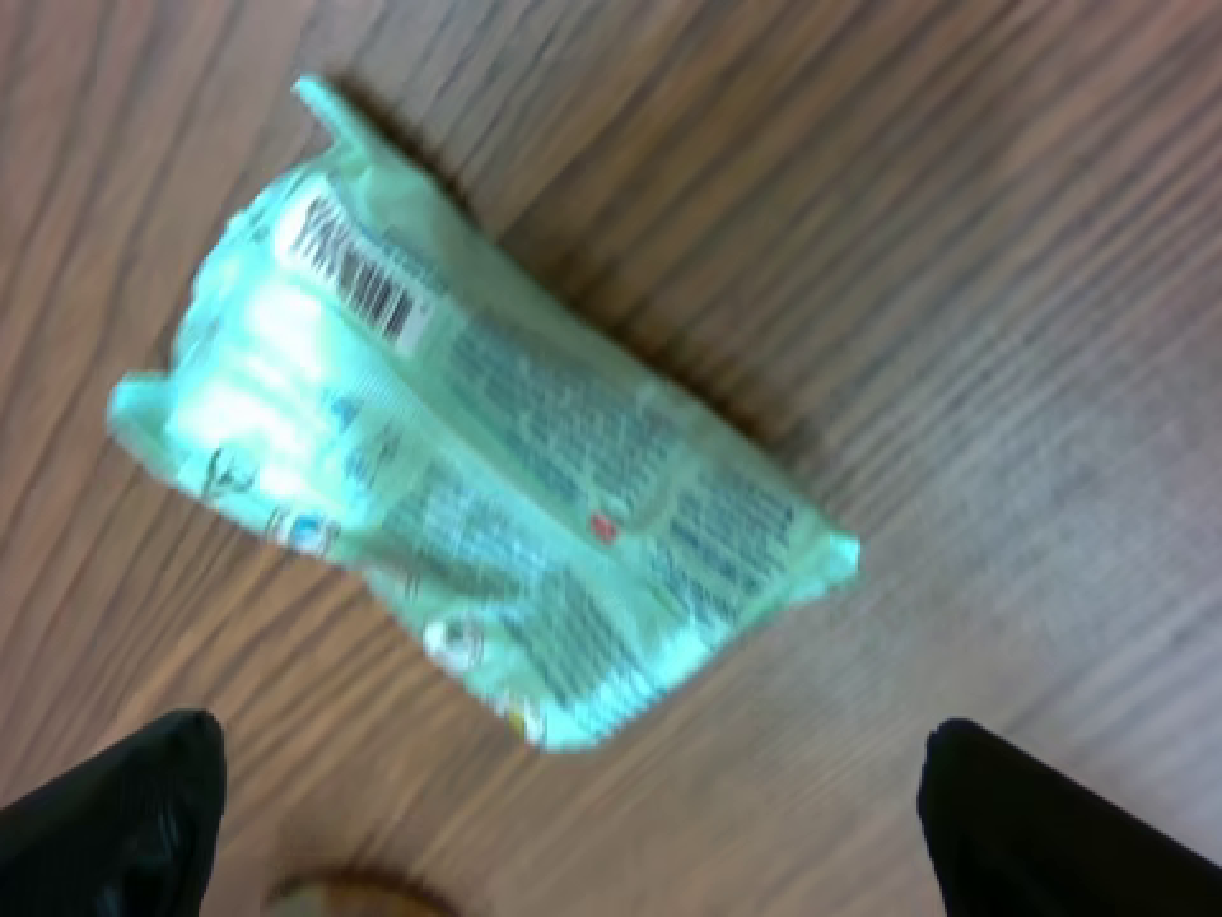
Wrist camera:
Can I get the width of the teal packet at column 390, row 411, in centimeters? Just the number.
6.3
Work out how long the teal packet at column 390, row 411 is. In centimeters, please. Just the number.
11.3
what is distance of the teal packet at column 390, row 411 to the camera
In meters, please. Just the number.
0.143
